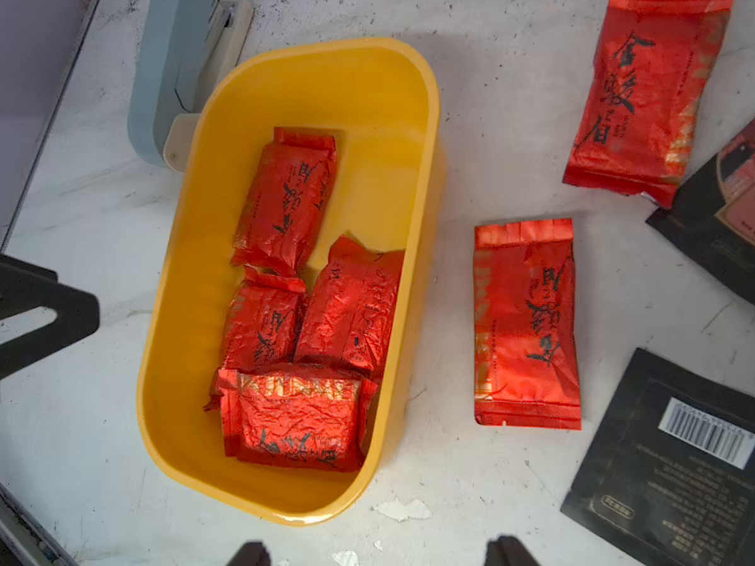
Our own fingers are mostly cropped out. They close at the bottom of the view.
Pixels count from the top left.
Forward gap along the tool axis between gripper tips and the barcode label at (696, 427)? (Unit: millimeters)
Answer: 97
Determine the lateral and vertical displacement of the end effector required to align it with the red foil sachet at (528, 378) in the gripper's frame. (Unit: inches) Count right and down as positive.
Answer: 3.1, 1.5
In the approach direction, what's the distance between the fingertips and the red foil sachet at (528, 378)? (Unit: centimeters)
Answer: 12.6
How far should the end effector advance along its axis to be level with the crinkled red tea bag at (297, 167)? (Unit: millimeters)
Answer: 239
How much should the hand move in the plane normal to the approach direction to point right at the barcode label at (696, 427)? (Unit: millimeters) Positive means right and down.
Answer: 151, 45
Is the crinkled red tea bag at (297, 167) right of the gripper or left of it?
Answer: left
